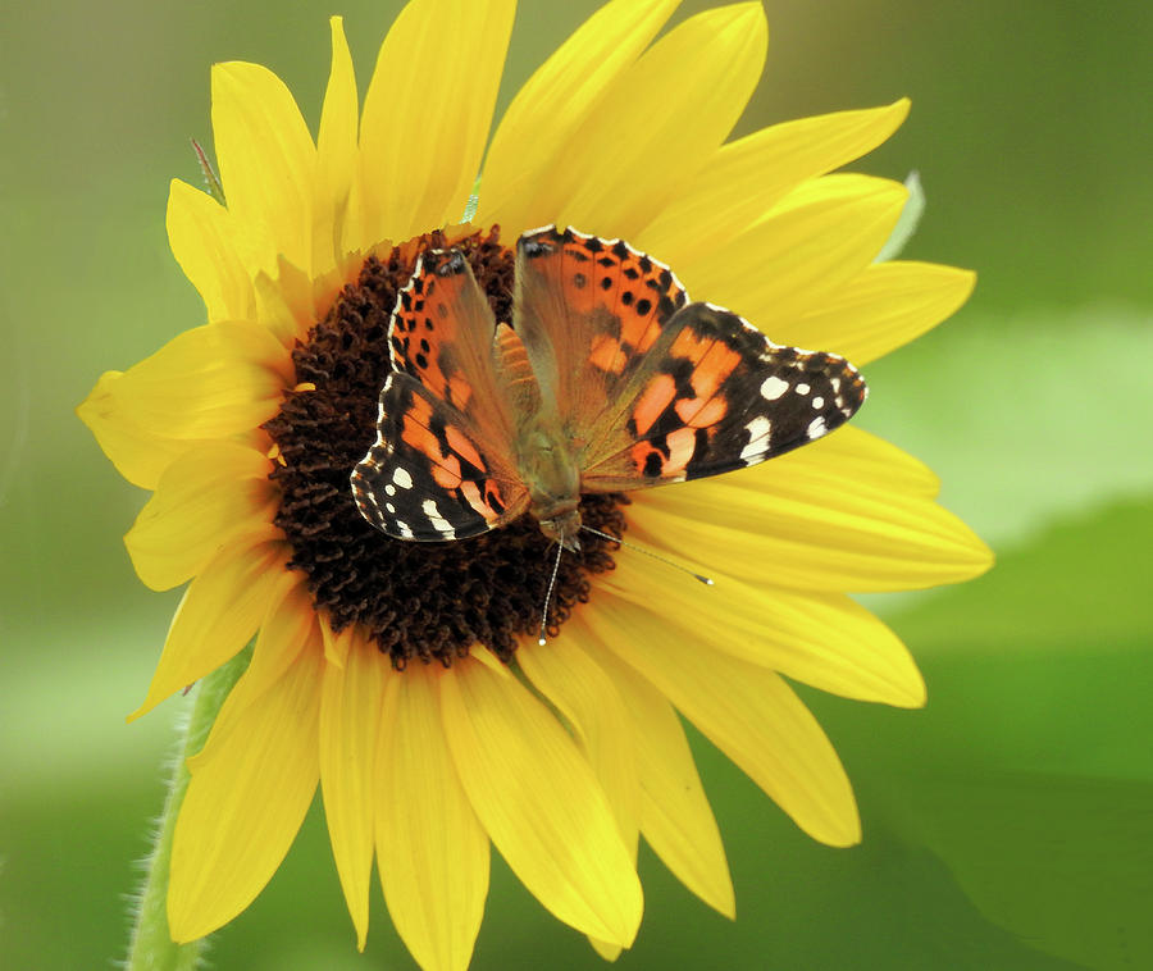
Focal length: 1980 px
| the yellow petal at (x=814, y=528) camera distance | 19.6cm. |
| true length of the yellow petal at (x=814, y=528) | 3.6cm. |
